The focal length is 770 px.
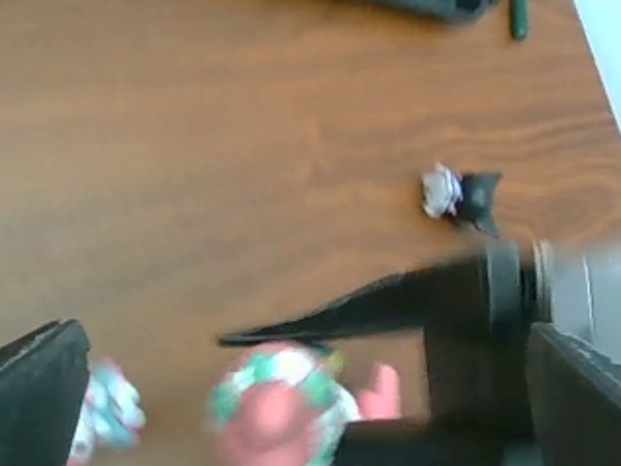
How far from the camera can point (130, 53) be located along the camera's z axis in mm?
423

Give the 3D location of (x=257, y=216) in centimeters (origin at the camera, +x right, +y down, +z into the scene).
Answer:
(-3.0, -1.0, 44.7)

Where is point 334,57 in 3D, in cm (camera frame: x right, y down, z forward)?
(1.6, -12.0, 52.0)

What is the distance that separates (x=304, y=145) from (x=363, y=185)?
0.164 feet

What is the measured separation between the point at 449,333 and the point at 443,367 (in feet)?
0.163

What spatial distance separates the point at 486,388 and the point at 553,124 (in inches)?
19.12

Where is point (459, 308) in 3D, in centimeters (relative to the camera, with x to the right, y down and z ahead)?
(4.3, 2.2, 21.8)

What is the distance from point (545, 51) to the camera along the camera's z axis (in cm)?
69.1

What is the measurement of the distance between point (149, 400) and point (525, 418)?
22.0 centimetres

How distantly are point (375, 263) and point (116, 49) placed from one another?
204 mm

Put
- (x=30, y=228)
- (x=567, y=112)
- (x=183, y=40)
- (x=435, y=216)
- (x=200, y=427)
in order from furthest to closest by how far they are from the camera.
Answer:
1. (x=567, y=112)
2. (x=435, y=216)
3. (x=183, y=40)
4. (x=200, y=427)
5. (x=30, y=228)

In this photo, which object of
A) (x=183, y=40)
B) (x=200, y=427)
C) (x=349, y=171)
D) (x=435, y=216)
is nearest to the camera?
(x=200, y=427)

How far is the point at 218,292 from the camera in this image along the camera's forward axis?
418 mm

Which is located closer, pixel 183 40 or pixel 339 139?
pixel 183 40

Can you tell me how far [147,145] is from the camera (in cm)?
41.5

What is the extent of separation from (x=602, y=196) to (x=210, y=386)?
442 mm

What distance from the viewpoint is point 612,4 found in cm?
79.0

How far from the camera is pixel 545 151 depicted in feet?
2.119

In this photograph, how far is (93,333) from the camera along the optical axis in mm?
371

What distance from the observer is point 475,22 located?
635 mm

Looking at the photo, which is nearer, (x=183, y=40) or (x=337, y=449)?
(x=337, y=449)

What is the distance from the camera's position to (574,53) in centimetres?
72.4

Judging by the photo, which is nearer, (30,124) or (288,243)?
(30,124)
